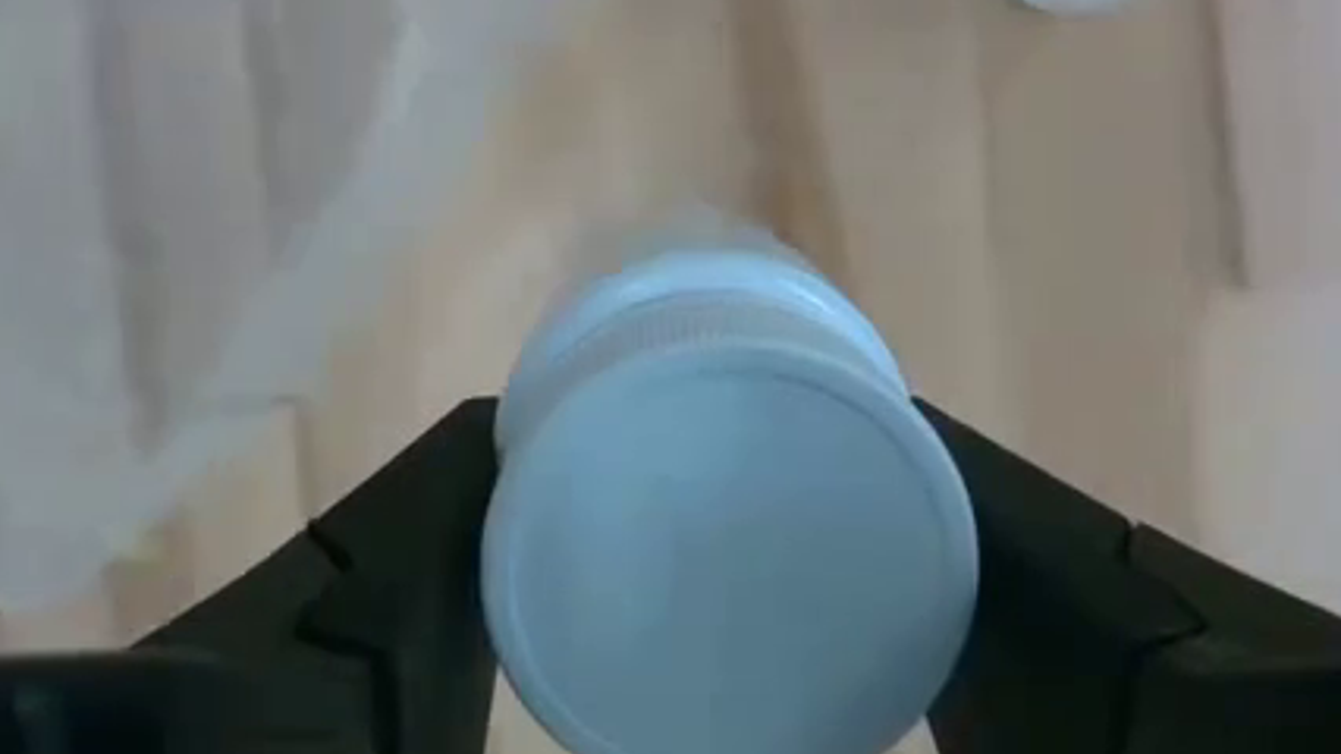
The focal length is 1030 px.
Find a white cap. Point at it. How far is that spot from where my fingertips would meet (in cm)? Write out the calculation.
Where the fingertips would meet: at (717, 458), depth ≈ 10.9 cm
White cap: at (730, 538), depth ≈ 7.5 cm
Forward = object depth - fingertip depth = 7.5 - 10.9 = -3.4 cm
Right of the fingertips ≈ -0.2 cm
Down from the fingertips ≈ 0.0 cm
Distance = √(forward² + right² + down²) = √((-3.4)² + (-0.2)² + 0.0²) = 3.4 cm
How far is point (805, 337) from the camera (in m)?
0.077
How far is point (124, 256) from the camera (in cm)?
26.6
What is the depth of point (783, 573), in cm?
7.6
